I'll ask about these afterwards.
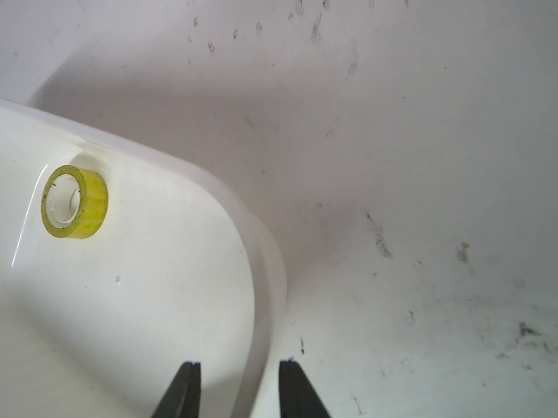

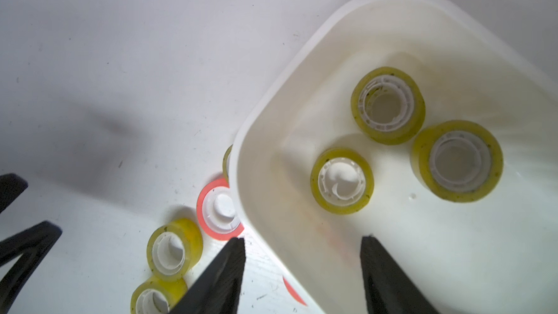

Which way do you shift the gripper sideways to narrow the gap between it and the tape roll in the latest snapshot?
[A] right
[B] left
A
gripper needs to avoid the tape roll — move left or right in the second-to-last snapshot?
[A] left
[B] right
B
